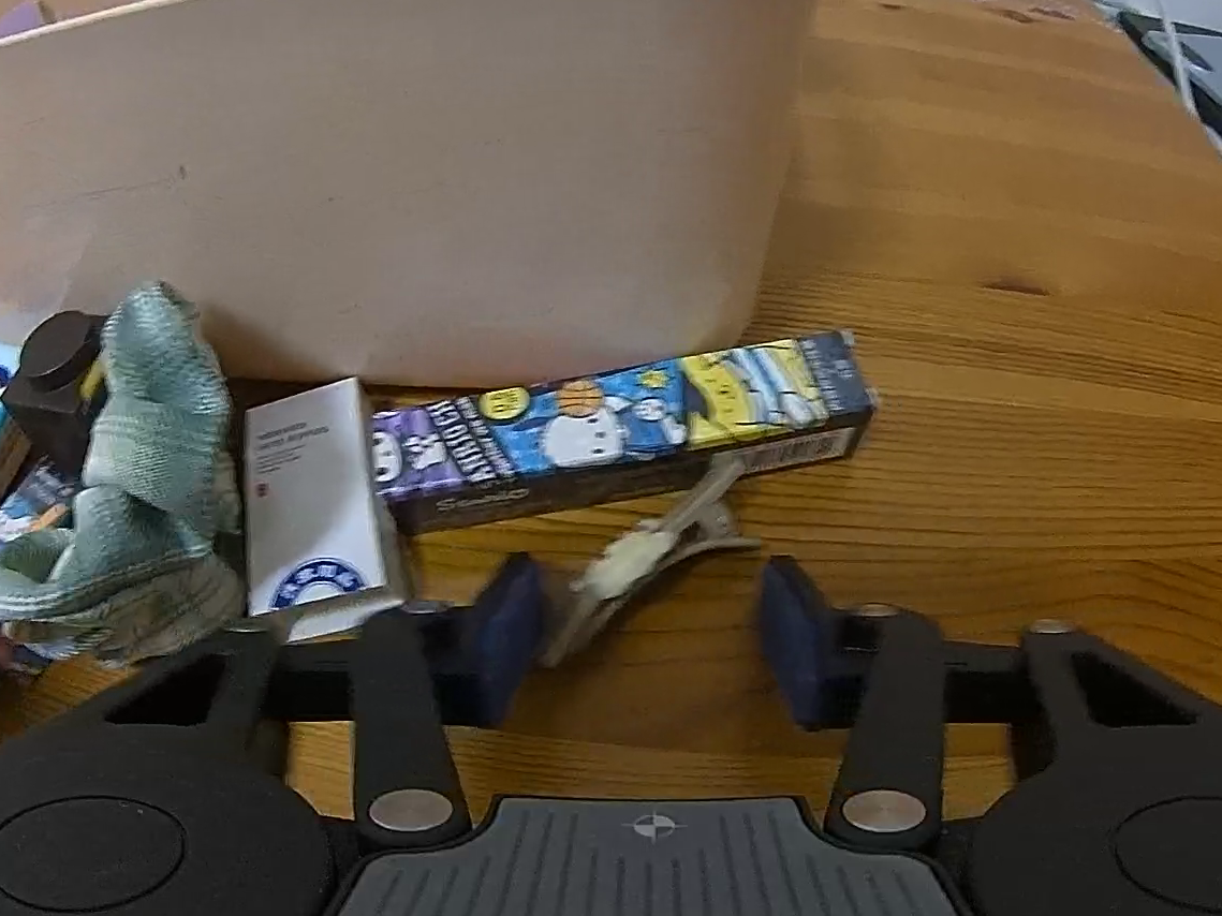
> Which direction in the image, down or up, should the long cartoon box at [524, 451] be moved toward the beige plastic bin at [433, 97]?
Up.
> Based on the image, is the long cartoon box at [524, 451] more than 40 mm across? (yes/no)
No.
